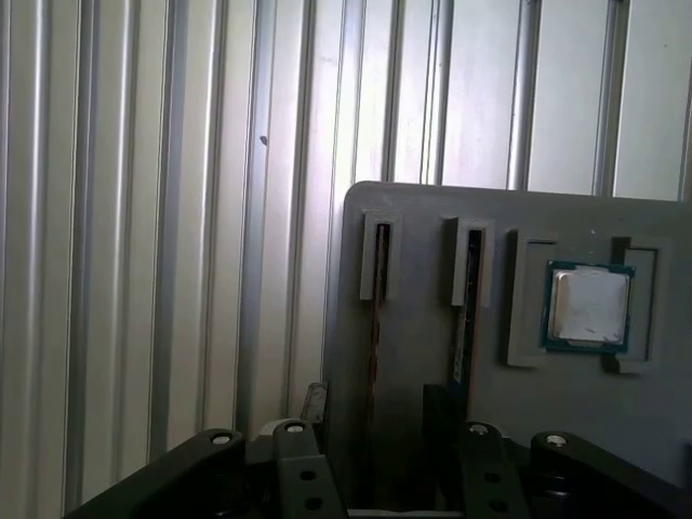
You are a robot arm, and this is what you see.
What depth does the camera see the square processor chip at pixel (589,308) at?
approx. 0.176 m

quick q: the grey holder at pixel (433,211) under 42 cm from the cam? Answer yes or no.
yes

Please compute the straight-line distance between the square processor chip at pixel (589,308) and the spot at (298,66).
approx. 0.163 m

